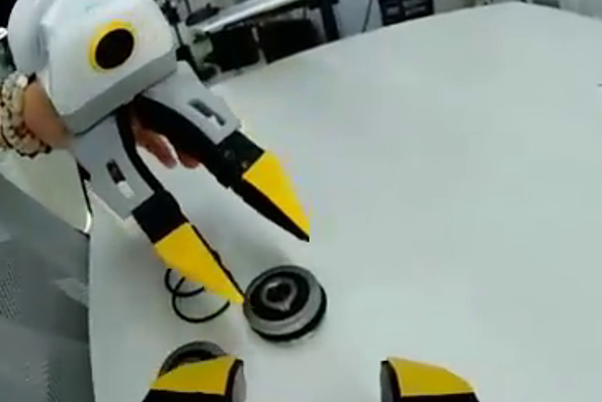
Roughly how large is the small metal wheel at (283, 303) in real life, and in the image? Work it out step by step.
Physical span: about 4.0 cm
Endpoints: (248, 322), (320, 285)
Apparent span = sqrt((320 - 248)^2 + (322 - 285)^2) = 81 px
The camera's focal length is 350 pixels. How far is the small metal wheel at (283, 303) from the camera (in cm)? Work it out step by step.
Depth = focal length * physical span / apparent span = 350 * 4.0 / 81 = 17.3 cm
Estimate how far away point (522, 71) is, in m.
0.376
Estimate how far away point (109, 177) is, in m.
0.157
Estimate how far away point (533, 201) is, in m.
0.202
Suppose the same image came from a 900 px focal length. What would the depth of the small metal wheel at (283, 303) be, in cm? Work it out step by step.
Depth = focal length * physical span / apparent span = 900 * 4.0 / 81 = 44.4 cm
